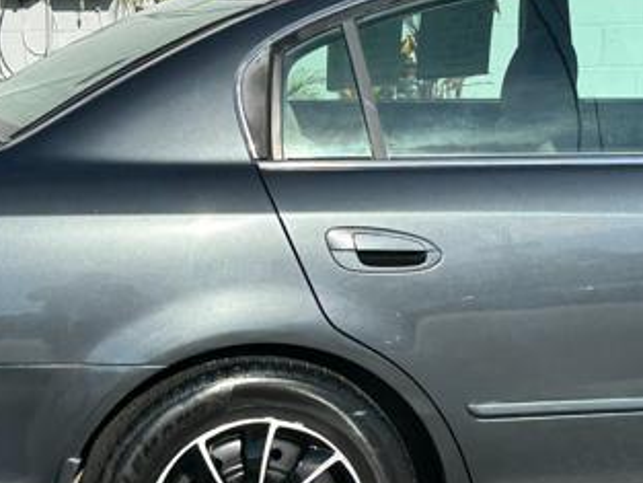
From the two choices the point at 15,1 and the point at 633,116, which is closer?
the point at 633,116

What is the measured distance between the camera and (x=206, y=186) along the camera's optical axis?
315 centimetres

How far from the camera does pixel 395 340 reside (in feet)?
10.4

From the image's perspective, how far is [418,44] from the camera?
3.43m

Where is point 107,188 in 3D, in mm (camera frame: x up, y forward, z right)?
(114, 3118, -457)

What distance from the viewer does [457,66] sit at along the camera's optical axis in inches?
137

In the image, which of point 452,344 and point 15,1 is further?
point 15,1

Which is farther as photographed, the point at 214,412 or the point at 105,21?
the point at 105,21

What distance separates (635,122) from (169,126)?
3.62 feet

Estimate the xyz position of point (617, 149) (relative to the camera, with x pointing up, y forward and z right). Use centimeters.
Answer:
(21, 342, 69)

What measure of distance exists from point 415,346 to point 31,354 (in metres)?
0.83

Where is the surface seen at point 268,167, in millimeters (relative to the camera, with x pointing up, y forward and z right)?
(161, 3200, -117)

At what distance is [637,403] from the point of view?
3.31m

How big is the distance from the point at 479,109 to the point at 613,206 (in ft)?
1.27

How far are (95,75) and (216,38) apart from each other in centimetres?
34

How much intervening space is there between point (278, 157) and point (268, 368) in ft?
1.53

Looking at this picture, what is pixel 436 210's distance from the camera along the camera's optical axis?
3212mm

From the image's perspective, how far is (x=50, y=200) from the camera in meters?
3.09

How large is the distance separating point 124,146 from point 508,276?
2.91 feet

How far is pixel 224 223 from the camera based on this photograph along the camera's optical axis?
10.2 ft

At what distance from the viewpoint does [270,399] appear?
315 cm
